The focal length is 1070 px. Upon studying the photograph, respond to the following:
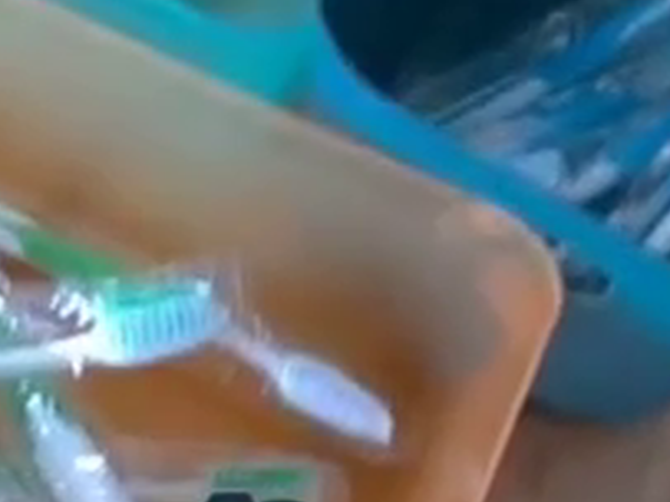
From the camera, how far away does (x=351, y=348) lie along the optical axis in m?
0.283

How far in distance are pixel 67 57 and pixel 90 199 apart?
0.131 feet

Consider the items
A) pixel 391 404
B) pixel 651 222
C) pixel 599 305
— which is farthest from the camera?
pixel 651 222

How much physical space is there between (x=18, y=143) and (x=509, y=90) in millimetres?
147

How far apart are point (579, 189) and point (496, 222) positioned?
69 millimetres

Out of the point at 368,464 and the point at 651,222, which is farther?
the point at 651,222

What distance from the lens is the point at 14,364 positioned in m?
0.241

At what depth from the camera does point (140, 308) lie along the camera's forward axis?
0.241 meters

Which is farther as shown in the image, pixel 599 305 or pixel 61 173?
pixel 61 173

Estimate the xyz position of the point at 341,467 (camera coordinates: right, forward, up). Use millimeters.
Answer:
(1, 269, -54)

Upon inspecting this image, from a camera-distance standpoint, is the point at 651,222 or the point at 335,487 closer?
the point at 335,487

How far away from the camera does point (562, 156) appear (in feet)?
1.048

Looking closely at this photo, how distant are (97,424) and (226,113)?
8.1cm

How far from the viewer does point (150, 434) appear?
0.849 feet

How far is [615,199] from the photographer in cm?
31.5

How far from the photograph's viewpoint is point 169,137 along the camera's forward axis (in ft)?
0.894

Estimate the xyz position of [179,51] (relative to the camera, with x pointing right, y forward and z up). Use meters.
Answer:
(-0.040, 0.275, 0.050)

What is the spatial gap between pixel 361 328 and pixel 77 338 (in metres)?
0.077

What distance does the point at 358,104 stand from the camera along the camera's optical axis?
0.830ft

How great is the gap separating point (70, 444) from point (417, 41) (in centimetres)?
19.6

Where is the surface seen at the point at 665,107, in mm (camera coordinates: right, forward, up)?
(94, 339, 41)

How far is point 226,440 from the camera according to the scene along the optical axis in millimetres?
265

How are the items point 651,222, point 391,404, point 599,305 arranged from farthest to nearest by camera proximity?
point 651,222 → point 391,404 → point 599,305
